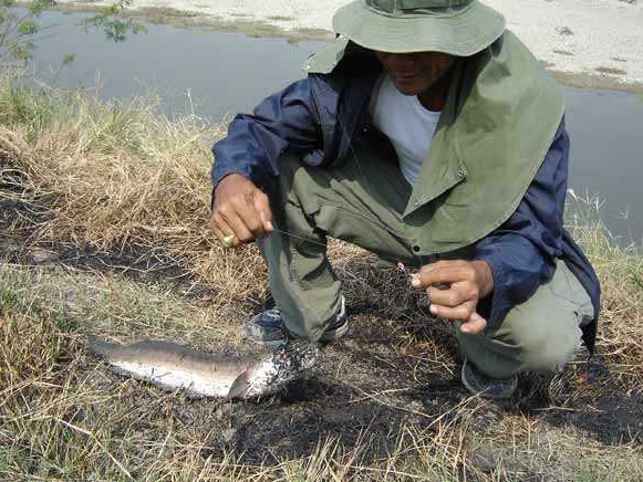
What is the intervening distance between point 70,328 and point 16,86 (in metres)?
2.63

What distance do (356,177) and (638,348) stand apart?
141cm

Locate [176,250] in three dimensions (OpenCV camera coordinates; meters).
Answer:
(-0.73, 0.05, 3.78)

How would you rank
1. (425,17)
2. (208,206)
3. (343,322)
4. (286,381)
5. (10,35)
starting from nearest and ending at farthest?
(425,17)
(286,381)
(343,322)
(208,206)
(10,35)

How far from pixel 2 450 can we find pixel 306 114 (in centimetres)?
150

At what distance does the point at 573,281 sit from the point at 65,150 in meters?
2.99

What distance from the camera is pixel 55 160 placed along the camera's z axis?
4.24 m

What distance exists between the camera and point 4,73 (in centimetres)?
510

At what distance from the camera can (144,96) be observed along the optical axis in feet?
16.8

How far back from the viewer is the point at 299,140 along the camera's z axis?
9.27 ft

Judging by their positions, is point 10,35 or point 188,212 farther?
point 10,35

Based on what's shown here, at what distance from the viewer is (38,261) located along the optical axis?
3.60 meters

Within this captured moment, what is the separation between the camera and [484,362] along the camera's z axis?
2.76 m

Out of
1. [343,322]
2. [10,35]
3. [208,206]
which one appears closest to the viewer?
[343,322]

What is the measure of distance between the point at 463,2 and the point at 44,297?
1969 millimetres

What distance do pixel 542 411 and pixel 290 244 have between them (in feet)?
3.81

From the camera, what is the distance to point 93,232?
3835 mm

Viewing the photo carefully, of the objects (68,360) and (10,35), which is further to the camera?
(10,35)

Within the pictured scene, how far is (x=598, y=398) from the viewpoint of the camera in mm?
2964

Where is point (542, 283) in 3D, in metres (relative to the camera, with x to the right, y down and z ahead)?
(0.75, 0.14, 2.55)

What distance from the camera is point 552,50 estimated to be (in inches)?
305

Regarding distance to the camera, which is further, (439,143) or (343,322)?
(343,322)

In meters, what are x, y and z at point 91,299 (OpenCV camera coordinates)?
(-1.00, 0.25, 3.27)
